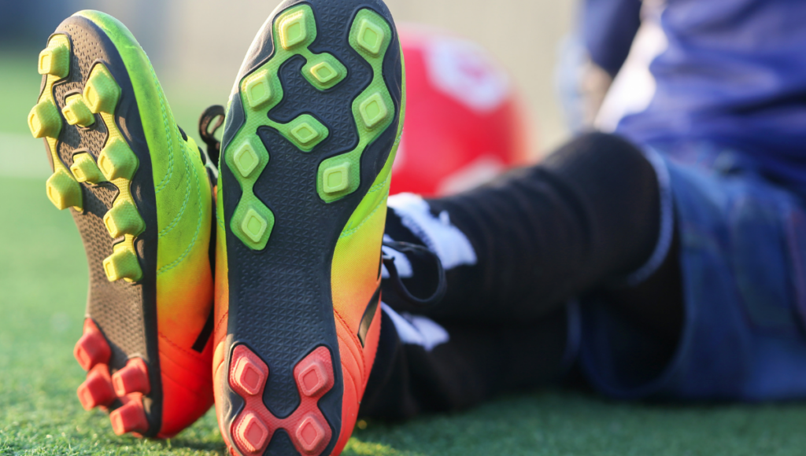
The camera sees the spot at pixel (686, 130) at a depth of 0.872 m.
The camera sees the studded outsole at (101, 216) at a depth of 0.563 m.
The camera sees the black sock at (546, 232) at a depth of 0.677 m.
